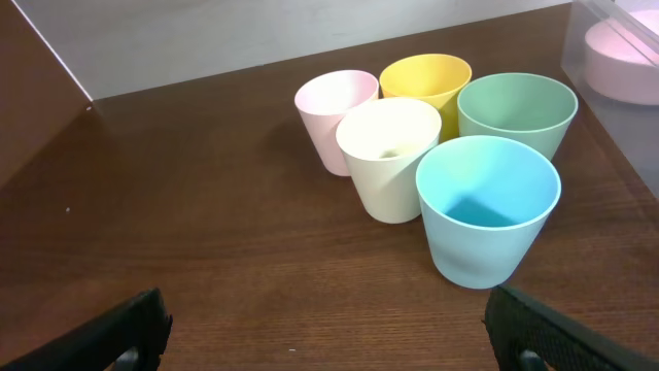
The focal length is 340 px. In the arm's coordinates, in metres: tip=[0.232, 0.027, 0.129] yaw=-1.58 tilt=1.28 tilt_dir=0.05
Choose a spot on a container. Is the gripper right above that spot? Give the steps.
Container: at (612, 39)
Spot straight below the gripper: below the picture
Error right in the picture ≈ 0.238 m
Error up in the picture ≈ 0.253 m
Picture right, in the arm's axes = (cos(yaw), sin(yaw)) = (cos(-1.58), sin(-1.58)) = (-0.009, -1.000)
Picture up, in the arm's axes = (-sin(yaw), cos(yaw)) = (1.000, -0.009)
Move = error right × picture right + error up × picture up = 0.238 × (-0.009, -1.000) + 0.253 × (1.000, -0.009) = (0.251, -0.240) m
Goal = tip + move = (0.232, 0.027) + (0.251, -0.240) = (0.483, -0.213) m
Length of the move = √(0.251² + (-0.240)²) = 0.347 m
Lined up (within 0.02 m)? 0.347 ≥ 0.02, so no
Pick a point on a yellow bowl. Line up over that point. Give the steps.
Yellow bowl: at (428, 77)
Spot straight below the gripper: below the picture
Error right in the picture ≈ 0.081 m
Error up in the picture ≈ 0.260 m
Picture right, in the arm's axes = (cos(yaw), sin(yaw)) = (cos(-1.58), sin(-1.58)) = (-0.009, -1.000)
Picture up, in the arm's axes = (-sin(yaw), cos(yaw)) = (1.000, -0.009)
Move = error right × picture right + error up × picture up = 0.081 × (-0.009, -1.000) + 0.260 × (1.000, -0.009) = (0.259, -0.083) m
Goal = tip + move = (0.232, 0.027) + (0.259, -0.083) = (0.491, -0.056) m
Length of the move = √(0.259² + (-0.083)²) = 0.272 m
Lined up to begin with (within 0.02 m)? 0.272 ≥ 0.02, so no
